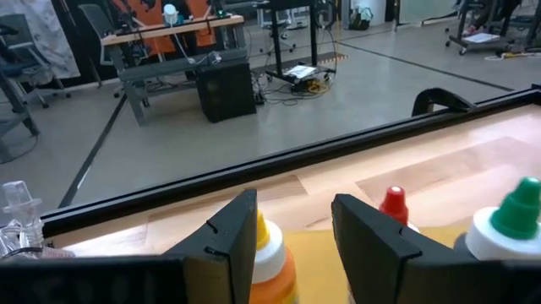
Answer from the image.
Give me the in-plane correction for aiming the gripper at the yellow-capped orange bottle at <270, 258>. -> I'd say 11 mm left and 29 mm down.
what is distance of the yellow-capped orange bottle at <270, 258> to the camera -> I'd estimate 121 mm.
